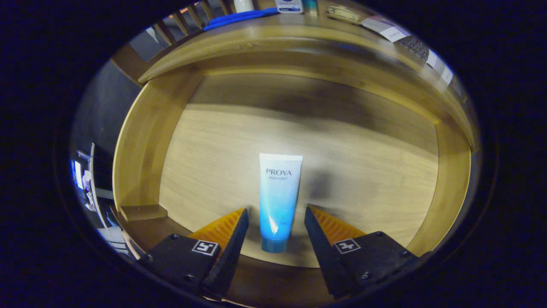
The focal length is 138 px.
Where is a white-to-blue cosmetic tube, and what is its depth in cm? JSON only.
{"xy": [278, 201], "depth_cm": 13.9}
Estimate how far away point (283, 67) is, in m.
0.168
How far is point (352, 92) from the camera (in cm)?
17.0
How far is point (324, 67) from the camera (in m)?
0.146
